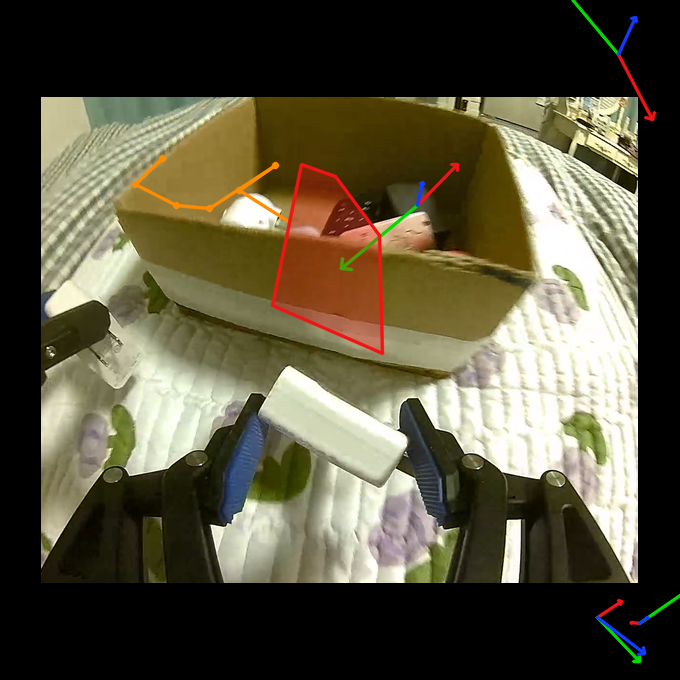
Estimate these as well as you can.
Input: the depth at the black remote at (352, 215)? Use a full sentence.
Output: Seen from the camera, the black remote at (352, 215) lies at a depth of 9.6 in.
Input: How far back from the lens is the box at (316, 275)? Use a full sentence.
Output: The image puts the box at (316, 275) at a depth of 4.7 in.
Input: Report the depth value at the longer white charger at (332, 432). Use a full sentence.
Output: The image puts the longer white charger at (332, 432) at a depth of 3.8 in.
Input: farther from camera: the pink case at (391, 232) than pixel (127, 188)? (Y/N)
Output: Y.
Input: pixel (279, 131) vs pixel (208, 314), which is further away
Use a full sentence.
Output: Given pixel (279, 131) and pixel (208, 314), the farther one from the lens is pixel (279, 131).
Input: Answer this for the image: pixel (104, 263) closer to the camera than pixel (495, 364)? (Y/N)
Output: N.
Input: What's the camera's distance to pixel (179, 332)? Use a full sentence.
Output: Pixel (179, 332) has a depth from the camera of 7.8 in.
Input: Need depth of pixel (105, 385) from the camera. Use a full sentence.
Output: Pixel (105, 385) is at a depth of 6.6 in.
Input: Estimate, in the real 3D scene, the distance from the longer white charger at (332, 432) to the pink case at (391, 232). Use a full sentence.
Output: In the real scene, the longer white charger at (332, 432) and the pink case at (391, 232) are separated by 5.6 in, point to point.
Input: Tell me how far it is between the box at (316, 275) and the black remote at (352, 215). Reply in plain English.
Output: Straight-line distance, the box at (316, 275) to the black remote at (352, 215): 5.9 in.
